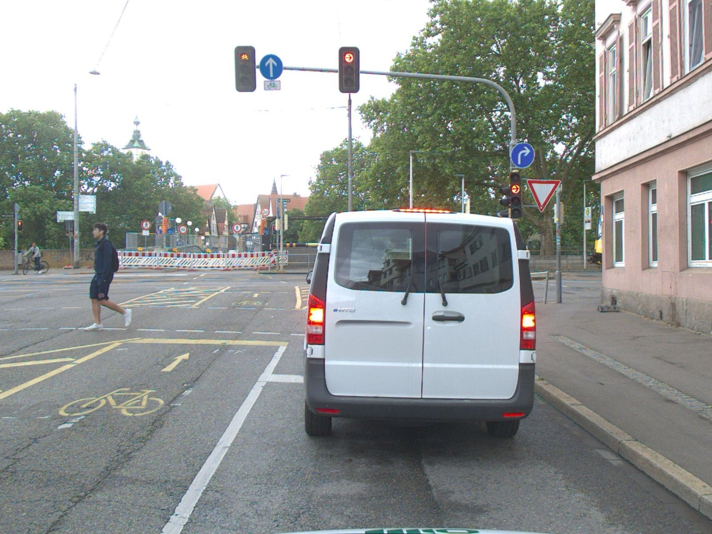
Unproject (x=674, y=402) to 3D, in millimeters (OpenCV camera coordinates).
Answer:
(3316, 1346, 7364)

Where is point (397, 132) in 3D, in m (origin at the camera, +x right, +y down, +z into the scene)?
(2.53, -7.79, 43.72)

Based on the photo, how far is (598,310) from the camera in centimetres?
1734

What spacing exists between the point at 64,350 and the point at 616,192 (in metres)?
13.3

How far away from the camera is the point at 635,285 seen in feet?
54.5

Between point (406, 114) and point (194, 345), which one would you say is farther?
point (406, 114)

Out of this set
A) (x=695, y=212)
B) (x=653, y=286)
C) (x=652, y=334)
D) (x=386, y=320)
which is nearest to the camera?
(x=386, y=320)

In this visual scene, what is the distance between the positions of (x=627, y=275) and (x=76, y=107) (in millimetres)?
39148

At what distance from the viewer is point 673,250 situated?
46.7 feet

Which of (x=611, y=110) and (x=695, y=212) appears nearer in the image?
(x=695, y=212)

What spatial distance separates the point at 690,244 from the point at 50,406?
460 inches

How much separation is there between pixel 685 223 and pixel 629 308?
3664 millimetres

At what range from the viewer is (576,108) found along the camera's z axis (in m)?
43.8

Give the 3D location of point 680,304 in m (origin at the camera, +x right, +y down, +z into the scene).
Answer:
(6.36, 0.71, 13.87)

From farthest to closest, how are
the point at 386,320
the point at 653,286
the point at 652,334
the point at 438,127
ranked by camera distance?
1. the point at 438,127
2. the point at 653,286
3. the point at 652,334
4. the point at 386,320

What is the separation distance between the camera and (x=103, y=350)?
10.8 m

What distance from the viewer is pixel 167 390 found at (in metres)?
8.04

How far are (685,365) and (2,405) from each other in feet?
27.5

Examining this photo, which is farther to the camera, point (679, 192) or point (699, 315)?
point (679, 192)

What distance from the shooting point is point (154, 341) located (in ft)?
39.2

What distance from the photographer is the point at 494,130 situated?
148 ft

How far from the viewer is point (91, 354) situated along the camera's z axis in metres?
10.5

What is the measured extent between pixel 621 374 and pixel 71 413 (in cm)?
642
